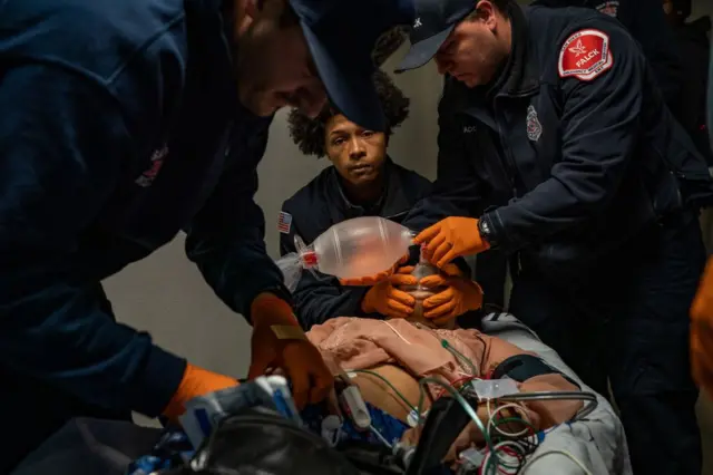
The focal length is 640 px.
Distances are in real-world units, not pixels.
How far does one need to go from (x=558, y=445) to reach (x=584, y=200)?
58cm

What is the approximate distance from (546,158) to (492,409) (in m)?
0.67

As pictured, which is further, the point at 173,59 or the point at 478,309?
the point at 478,309

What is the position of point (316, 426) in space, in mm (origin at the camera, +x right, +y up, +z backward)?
(-70, -332, -1120)

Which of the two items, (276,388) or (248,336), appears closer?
(276,388)

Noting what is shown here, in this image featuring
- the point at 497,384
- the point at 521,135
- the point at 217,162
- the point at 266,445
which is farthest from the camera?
the point at 521,135

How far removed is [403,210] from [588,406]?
835 millimetres

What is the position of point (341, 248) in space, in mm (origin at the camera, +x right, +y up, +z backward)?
(-42, -29, -1774)

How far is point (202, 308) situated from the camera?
2109mm

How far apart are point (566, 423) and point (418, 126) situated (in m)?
1.49

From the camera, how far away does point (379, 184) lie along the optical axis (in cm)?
196

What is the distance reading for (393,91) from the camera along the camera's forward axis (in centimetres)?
211

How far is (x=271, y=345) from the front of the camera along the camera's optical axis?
3.72 feet

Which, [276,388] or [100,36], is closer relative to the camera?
[100,36]

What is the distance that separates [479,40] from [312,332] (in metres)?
0.83

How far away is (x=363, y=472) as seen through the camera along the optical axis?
3.06 feet

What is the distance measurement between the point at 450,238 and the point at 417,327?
24 cm

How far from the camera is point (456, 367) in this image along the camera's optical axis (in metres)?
1.39

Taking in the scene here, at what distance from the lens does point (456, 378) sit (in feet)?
4.41

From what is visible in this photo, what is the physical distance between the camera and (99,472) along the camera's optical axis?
3.06ft

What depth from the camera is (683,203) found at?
60.7 inches

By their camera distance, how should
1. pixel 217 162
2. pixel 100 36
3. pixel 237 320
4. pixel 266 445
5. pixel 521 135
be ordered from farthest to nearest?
pixel 237 320
pixel 521 135
pixel 217 162
pixel 266 445
pixel 100 36

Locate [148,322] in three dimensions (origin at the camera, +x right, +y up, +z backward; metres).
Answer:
(-0.65, -0.27, -1.99)
